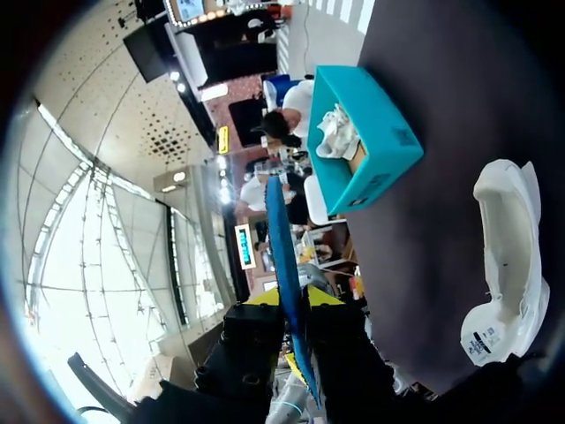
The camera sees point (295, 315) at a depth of 3.4 in.
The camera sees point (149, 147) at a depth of 182.4 in.
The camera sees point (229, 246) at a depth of 270.0 in.
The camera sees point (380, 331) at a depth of 24.8 in.
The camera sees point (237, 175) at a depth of 250.1 in.
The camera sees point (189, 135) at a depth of 205.5 in.
